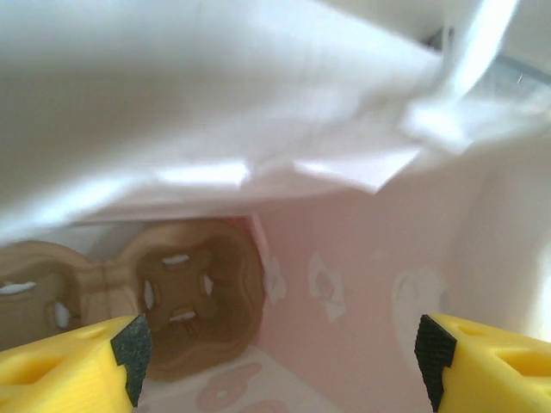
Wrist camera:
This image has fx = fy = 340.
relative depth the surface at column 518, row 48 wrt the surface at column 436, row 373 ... 41.2 centimetres
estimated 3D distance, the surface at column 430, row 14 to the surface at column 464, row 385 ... 54.2 centimetres
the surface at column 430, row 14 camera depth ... 47.7 centimetres
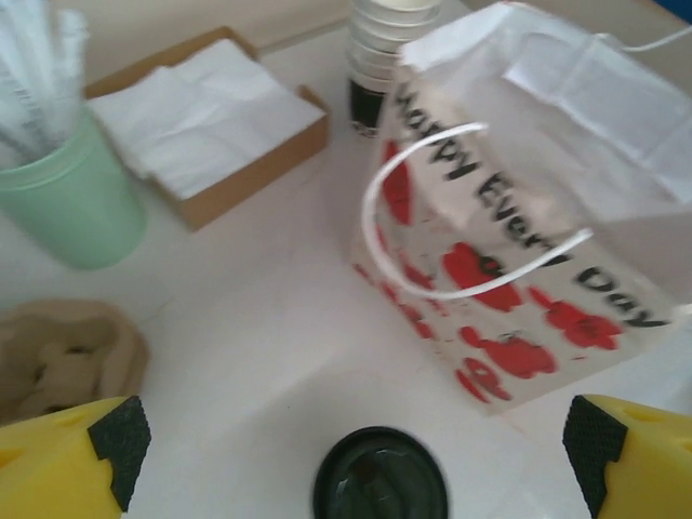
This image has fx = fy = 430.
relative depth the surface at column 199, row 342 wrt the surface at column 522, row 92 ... 10.7 centimetres
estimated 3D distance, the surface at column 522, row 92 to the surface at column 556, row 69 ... 2.6 centimetres
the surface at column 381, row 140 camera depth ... 28.6 centimetres
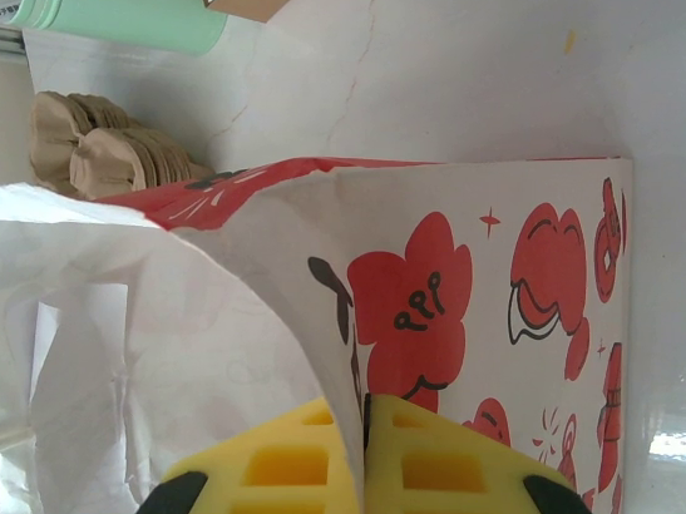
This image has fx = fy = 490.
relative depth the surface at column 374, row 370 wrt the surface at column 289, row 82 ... -29.7 centimetres
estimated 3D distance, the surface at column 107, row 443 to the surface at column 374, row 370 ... 12.0 centimetres
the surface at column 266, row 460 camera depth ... 7.2 centimetres
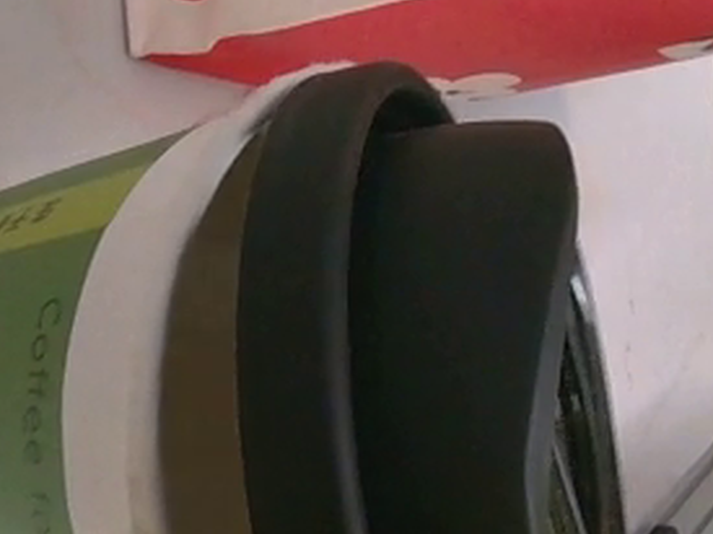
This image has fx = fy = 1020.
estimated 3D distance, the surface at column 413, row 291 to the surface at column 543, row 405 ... 1.6 centimetres
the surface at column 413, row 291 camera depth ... 9.8 centimetres
